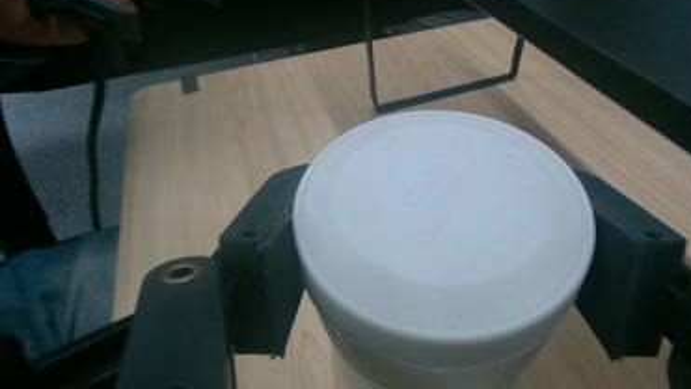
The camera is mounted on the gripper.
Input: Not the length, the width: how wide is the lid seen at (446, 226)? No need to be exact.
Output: 6 centimeters.
